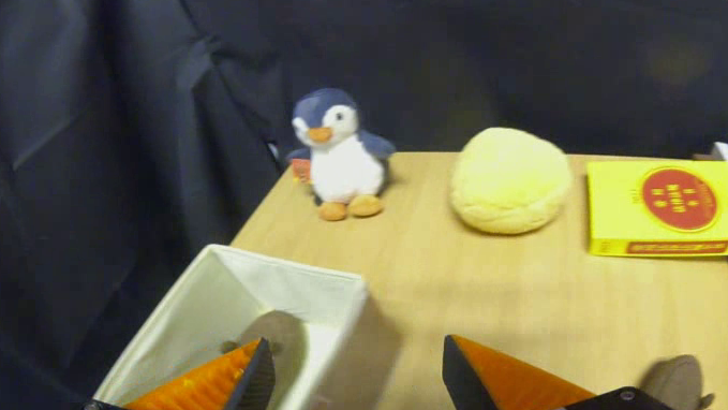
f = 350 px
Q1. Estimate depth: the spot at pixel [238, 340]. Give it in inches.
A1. Close to 15.4 in.

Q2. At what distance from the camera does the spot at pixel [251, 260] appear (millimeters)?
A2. 330 mm.

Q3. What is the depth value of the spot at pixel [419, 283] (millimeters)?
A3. It's roughly 449 mm from the lens.

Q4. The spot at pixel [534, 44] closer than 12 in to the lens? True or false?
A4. false

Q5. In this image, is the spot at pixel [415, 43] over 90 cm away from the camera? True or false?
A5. false

